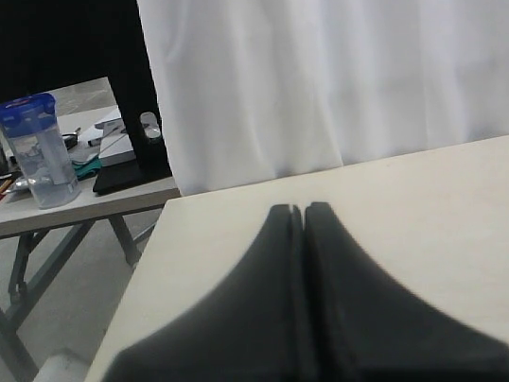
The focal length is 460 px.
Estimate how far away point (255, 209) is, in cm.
65.4
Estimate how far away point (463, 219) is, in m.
0.540
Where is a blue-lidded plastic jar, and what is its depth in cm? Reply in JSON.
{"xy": [26, 119], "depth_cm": 72.4}
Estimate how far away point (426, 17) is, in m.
0.661
